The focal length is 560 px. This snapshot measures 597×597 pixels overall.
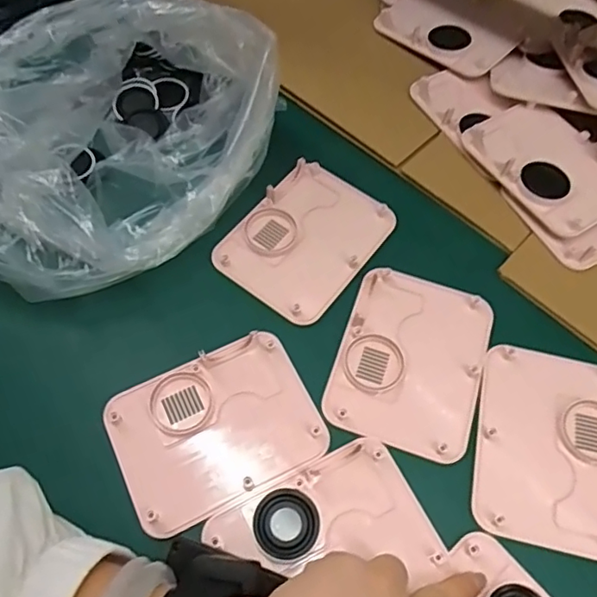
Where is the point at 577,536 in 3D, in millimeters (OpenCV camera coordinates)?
(168, 143, 339)

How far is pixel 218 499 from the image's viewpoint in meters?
0.344

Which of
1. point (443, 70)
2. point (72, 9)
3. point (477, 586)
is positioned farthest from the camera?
point (443, 70)

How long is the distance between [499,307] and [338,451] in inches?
6.40

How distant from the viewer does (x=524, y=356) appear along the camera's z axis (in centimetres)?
39.1

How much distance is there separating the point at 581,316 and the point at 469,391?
10.9 cm

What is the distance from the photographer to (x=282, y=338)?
39.8cm

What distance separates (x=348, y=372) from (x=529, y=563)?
0.157 meters

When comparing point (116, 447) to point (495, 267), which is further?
point (495, 267)

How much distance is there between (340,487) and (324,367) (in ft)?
0.260

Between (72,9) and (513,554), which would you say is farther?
(72,9)

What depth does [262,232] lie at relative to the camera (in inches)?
17.21

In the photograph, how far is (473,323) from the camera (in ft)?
1.328

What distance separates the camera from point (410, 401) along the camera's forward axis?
0.377 metres

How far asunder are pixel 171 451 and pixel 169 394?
0.038 meters

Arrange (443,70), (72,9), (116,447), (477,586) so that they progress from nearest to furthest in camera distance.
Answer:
1. (477,586)
2. (116,447)
3. (72,9)
4. (443,70)

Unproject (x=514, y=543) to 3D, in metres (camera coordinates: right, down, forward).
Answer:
(0.130, 0.147, 0.337)

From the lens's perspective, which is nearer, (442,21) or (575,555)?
(575,555)

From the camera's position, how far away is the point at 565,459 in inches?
14.23

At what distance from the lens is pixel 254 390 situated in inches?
14.91

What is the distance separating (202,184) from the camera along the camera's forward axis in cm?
40.6

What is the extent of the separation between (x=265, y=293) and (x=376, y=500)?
16.0 centimetres

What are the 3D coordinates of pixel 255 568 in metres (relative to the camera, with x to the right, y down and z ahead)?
(-0.022, 0.137, 0.286)
